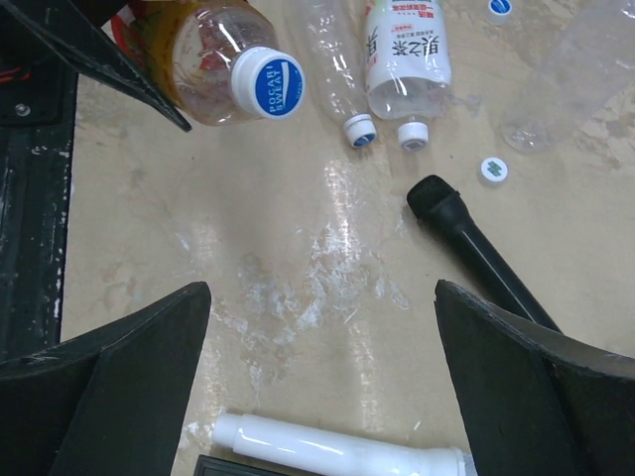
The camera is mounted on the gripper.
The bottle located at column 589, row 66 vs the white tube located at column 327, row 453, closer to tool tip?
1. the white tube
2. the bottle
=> 1
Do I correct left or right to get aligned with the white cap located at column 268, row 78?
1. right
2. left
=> 2
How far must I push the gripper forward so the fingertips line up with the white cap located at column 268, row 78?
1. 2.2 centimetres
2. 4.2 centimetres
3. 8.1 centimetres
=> 3
